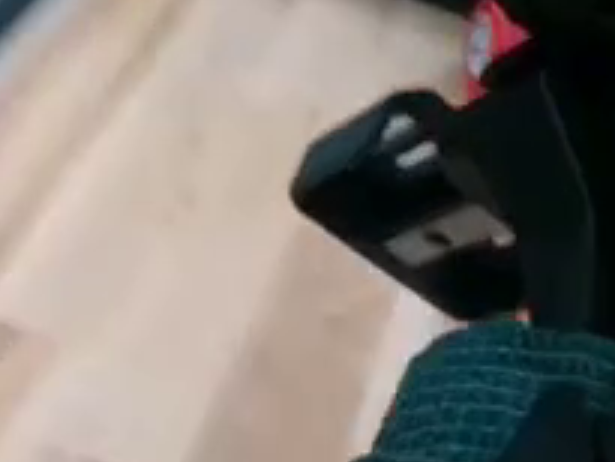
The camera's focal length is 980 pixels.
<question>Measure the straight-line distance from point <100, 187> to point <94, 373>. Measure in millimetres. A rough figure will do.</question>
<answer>70</answer>
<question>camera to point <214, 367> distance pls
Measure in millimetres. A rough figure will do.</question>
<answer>297</answer>
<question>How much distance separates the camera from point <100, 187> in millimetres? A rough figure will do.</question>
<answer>334</answer>
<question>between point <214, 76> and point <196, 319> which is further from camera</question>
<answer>point <214, 76></answer>
